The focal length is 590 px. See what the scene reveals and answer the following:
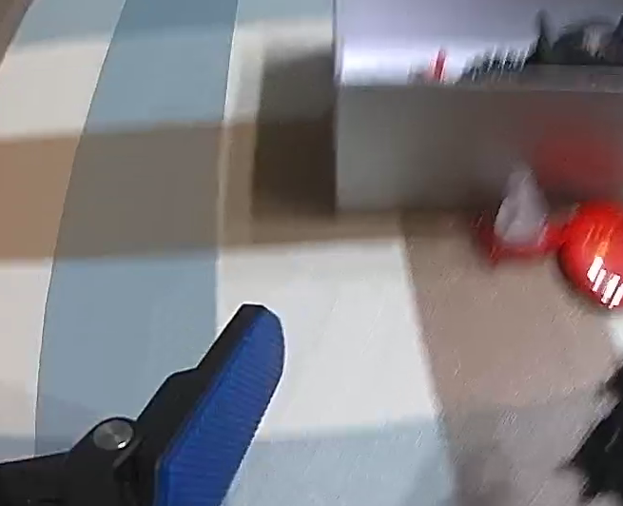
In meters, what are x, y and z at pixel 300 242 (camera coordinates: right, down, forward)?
(-0.004, -0.004, 0.201)

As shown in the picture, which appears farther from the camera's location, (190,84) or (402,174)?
(190,84)

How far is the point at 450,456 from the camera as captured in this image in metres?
0.159

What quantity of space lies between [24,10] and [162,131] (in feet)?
0.475

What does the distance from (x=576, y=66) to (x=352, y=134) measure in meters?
0.097

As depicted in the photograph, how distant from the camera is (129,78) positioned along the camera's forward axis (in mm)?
249

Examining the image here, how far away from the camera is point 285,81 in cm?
24.3

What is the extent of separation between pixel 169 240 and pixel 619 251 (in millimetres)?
157

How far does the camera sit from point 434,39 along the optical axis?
24.4cm

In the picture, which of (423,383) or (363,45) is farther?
(363,45)

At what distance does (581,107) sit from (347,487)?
0.130 metres

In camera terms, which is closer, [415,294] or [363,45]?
[415,294]

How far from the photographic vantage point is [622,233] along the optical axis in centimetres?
18.7

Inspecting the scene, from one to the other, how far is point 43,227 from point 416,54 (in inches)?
6.84

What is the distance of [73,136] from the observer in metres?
0.232

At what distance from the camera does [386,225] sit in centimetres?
20.2

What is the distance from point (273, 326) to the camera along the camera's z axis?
0.119 m

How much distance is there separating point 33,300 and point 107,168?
0.060m

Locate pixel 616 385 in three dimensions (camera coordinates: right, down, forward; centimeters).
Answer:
(9.3, 4.5, 16.4)

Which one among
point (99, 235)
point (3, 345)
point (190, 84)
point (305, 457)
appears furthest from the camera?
point (190, 84)

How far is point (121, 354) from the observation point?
0.595ft

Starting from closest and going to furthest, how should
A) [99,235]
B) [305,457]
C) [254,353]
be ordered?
[254,353]
[305,457]
[99,235]

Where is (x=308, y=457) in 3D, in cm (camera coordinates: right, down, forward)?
(-0.4, 5.9, 16.2)
